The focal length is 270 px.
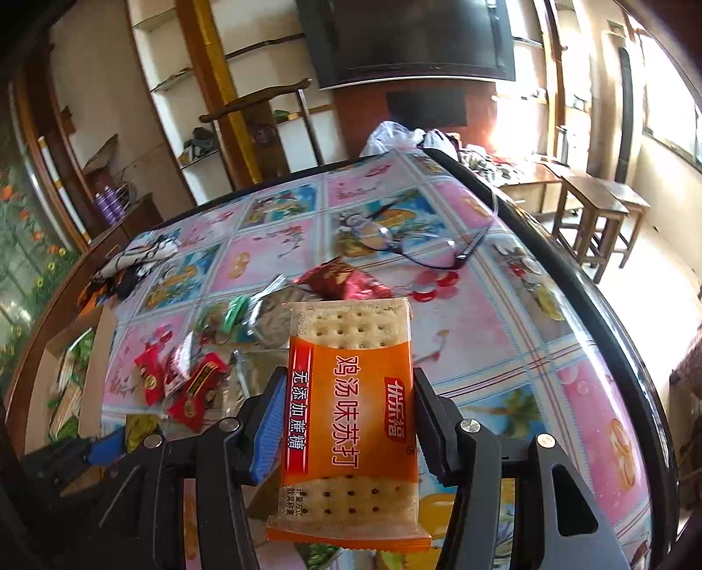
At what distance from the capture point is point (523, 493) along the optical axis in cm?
5.2

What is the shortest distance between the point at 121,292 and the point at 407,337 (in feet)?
1.53

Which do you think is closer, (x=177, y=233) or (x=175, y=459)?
(x=175, y=459)

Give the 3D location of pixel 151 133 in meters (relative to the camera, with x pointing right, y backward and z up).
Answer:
(-1.166, -1.052, 1.011)

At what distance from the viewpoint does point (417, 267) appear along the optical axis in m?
0.25

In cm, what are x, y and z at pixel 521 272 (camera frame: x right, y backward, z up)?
(15.4, -20.0, 2.6)

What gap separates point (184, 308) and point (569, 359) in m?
0.39

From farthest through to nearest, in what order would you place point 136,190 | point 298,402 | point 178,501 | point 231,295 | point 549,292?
point 136,190 → point 231,295 → point 549,292 → point 298,402 → point 178,501

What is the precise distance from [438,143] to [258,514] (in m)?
1.37

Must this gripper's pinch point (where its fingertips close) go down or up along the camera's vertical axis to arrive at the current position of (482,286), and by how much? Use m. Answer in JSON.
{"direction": "up", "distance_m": 0.050}

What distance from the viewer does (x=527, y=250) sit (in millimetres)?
227

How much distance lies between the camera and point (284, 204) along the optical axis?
42.7 centimetres

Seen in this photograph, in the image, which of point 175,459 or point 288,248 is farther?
point 288,248

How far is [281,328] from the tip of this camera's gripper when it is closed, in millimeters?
91

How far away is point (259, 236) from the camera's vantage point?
0.36 metres

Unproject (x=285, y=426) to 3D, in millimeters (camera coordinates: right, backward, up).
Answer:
(-24, -99, -50)

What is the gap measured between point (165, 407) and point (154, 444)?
0.18 metres

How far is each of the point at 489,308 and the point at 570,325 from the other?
73 millimetres

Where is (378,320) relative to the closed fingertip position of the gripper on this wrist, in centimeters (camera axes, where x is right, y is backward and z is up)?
(1.3, 0.9, 2.9)

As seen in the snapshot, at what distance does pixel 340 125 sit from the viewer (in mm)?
1277

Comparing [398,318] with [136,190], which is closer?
[398,318]

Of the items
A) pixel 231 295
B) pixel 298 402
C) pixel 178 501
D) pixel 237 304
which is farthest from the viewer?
pixel 231 295

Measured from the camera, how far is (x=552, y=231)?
1.18m

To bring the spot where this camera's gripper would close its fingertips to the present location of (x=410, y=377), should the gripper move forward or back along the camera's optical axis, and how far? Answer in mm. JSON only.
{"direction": "back", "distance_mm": 23}

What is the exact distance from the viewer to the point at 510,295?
191mm

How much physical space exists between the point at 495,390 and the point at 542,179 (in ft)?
5.74

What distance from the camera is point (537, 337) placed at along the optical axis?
16.1cm
